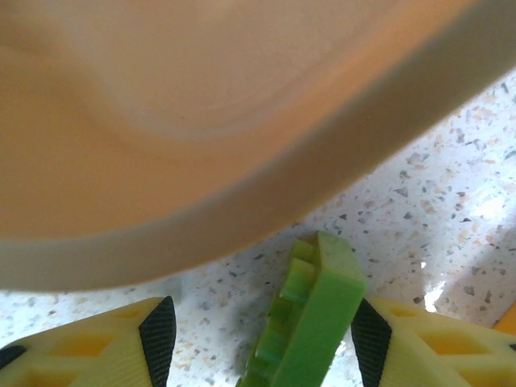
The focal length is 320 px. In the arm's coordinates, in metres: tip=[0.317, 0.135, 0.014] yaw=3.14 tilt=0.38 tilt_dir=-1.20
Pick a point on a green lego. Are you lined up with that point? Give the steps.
Green lego: at (310, 322)
Where the gripper would land: (263, 313)
Offset right in the picture ~ 0.013 m
Offset up in the picture ~ 0.009 m (measured parallel to the ground, though from here the point appears below the landing spot)
Picture right, in the arm's axes = (cos(yaw), sin(yaw)) = (cos(3.14), sin(3.14)) = (-1.000, 0.002)
Picture up, in the arm's axes = (-sin(yaw), cos(yaw)) = (-0.002, -1.000)
Move = offset right * picture right + offset up * picture up = 0.013 * (-1.000, 0.002) + 0.009 * (-0.002, -1.000) = (-0.013, -0.009) m
Goal = tip + move = (0.317, 0.135) + (-0.013, -0.009) = (0.304, 0.126) m
Distance to move = sqrt((-0.013)**2 + (-0.009)**2) = 0.016 m
Lined up (within 0.02 m)? 0.016 < 0.02, so yes
